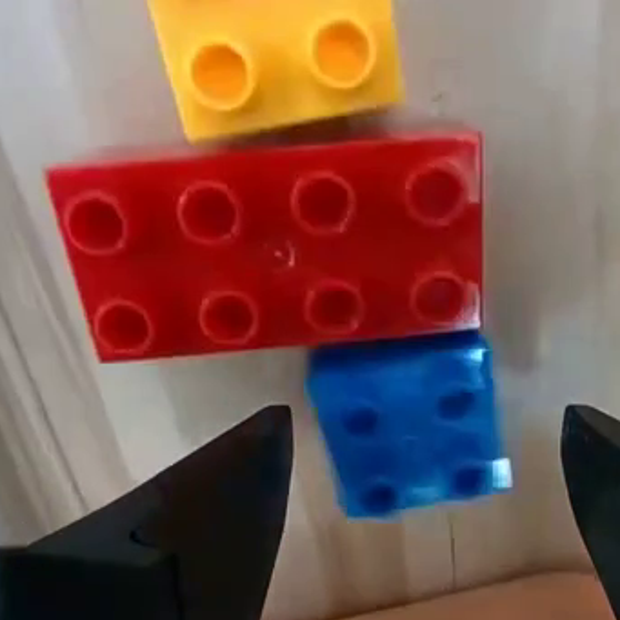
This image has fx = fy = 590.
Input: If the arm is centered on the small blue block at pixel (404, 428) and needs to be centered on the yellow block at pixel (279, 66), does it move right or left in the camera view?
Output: left
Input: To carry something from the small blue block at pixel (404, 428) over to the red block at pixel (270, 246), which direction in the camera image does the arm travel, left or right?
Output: left
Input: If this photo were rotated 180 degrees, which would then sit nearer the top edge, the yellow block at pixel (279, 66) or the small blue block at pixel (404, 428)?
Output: the small blue block
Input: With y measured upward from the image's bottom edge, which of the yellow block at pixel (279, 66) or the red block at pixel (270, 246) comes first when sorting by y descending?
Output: the yellow block
